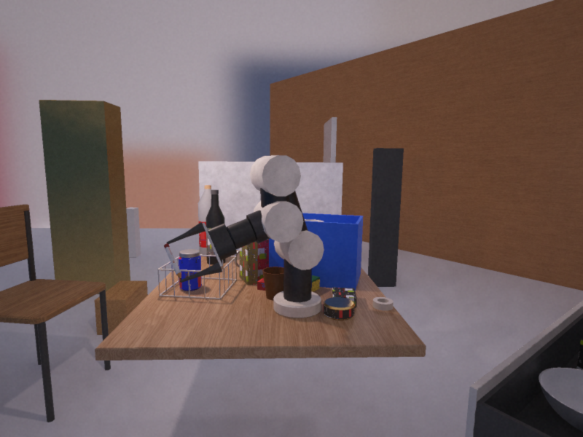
Q: Camera distance of the box @ [248, 264], in inches?
A: 47 inches
Q: Judge whether the surface at [205, 261] lies more than 90 inches away from the camera. True or false?
A: false
Q: How much distance lies between the cup @ [273, 281] and the box @ [248, 264], point to point, in inches?
A: 7 inches
